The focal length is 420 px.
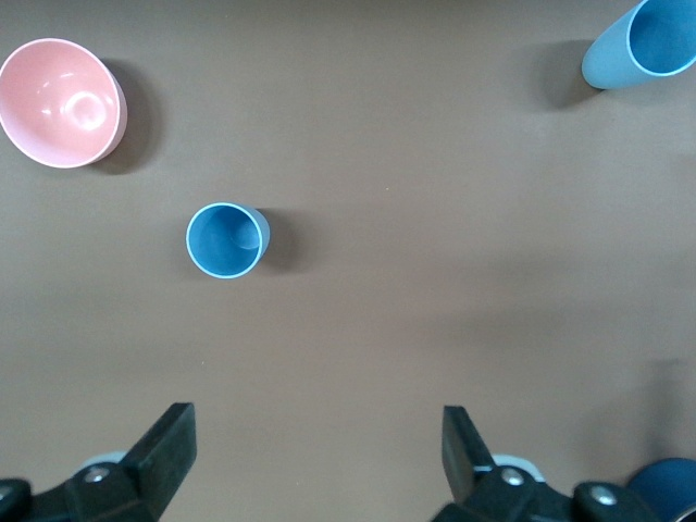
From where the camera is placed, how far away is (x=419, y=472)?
23.66 inches

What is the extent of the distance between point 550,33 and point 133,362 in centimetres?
67.7

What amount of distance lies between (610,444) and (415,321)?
1.107ft

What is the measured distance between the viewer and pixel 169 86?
50.5cm

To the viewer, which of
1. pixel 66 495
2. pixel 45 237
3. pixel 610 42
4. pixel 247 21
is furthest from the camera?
pixel 45 237

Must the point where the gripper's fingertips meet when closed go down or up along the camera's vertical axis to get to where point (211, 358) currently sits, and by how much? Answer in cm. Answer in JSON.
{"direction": "down", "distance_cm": 7.0}

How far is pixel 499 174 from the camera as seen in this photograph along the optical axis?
1.720 feet

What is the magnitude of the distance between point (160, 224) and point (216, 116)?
6.06 inches

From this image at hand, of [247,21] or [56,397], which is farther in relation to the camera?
[56,397]

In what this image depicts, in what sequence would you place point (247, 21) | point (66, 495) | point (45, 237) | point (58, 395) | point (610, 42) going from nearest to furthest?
point (66, 495)
point (610, 42)
point (247, 21)
point (45, 237)
point (58, 395)

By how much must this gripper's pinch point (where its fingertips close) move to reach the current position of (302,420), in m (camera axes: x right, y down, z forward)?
(-0.056, 0.160, 0.422)

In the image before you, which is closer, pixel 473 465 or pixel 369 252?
pixel 473 465

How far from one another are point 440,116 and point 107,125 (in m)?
0.403

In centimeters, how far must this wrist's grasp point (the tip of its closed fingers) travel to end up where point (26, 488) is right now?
9.2

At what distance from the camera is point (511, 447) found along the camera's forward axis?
593mm

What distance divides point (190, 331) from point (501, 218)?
0.433m

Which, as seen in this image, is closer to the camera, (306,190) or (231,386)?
(306,190)

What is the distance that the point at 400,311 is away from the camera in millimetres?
556

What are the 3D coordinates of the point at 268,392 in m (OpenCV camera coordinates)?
(-0.114, 0.178, 0.577)

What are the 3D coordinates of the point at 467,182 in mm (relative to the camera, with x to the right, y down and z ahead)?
(146, -101, 526)

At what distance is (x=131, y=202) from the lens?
53.0 cm

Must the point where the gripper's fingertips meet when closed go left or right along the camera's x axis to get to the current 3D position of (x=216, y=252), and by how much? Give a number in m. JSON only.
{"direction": "left", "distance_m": 0.142}

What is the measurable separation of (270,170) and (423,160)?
191 mm

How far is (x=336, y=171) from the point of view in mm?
523

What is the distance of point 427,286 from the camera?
550mm

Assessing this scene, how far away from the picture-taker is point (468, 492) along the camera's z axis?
0.374 feet

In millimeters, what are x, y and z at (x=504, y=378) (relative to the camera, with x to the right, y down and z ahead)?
(210, 159, 574)
